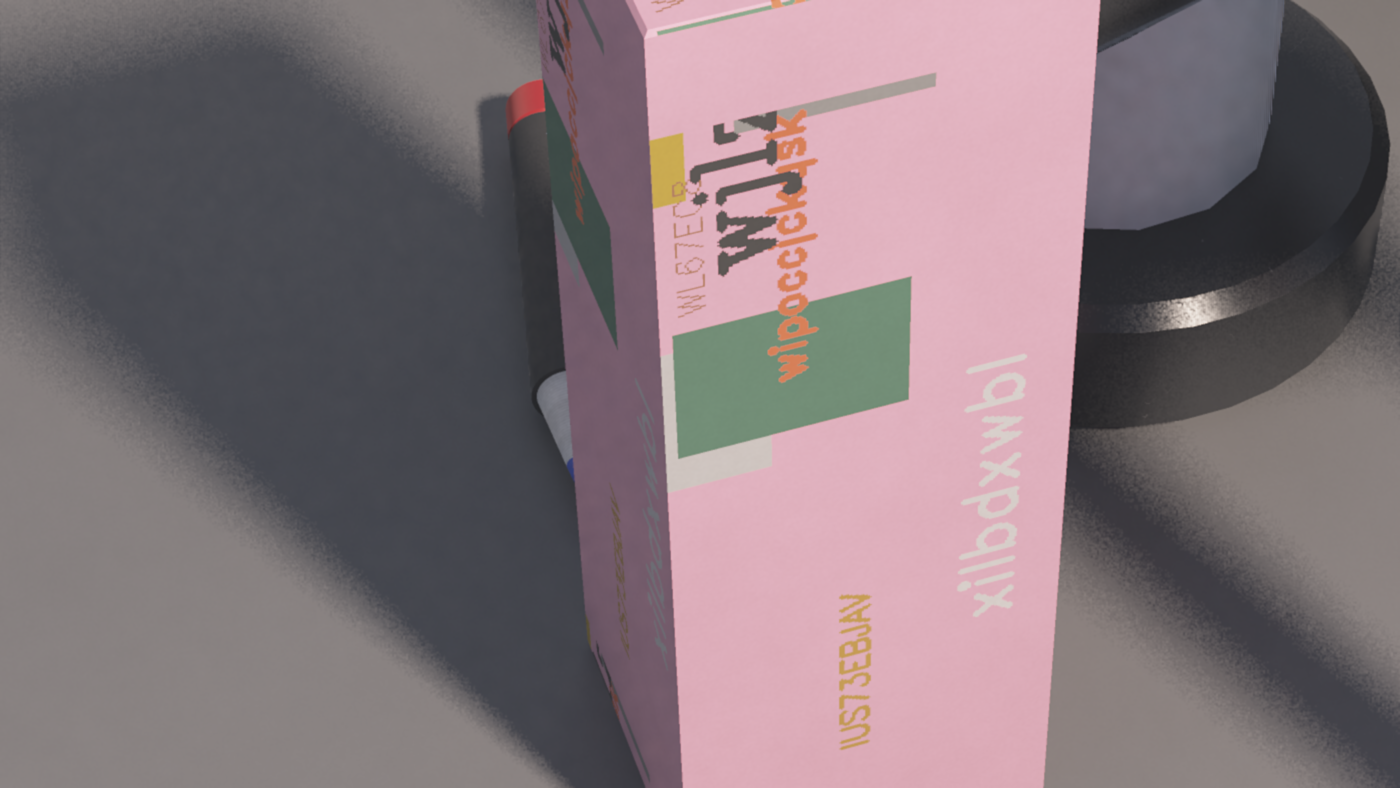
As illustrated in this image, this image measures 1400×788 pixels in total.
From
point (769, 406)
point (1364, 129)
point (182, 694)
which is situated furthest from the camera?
point (1364, 129)

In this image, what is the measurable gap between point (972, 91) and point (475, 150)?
0.909 ft

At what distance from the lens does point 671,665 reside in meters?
0.583

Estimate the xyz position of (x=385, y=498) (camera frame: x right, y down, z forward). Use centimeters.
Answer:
(-6.3, 2.1, 69.6)

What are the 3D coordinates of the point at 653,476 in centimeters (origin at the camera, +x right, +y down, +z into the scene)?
(-0.7, 1.3, 55.5)

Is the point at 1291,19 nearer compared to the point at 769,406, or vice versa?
the point at 769,406

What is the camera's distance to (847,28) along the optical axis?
489 millimetres

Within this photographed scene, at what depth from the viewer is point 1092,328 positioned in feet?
2.230

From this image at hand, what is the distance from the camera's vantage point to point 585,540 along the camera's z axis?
640mm

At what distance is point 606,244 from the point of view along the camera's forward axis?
1.789 feet

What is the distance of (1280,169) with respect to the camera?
70.5cm

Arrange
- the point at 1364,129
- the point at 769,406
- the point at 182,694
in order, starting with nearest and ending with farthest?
the point at 769,406 < the point at 182,694 < the point at 1364,129

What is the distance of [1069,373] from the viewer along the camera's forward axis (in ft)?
1.829

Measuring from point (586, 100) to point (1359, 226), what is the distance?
0.224m

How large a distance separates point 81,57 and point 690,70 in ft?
1.116

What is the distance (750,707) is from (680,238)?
0.376 ft

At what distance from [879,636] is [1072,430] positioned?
0.127 meters

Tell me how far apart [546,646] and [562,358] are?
2.52 inches

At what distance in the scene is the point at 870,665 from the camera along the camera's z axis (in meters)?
0.595

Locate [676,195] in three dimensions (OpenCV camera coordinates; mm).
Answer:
(-3, -29, 502)

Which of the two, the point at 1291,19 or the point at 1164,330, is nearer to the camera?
the point at 1164,330

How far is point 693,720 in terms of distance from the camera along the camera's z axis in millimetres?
590
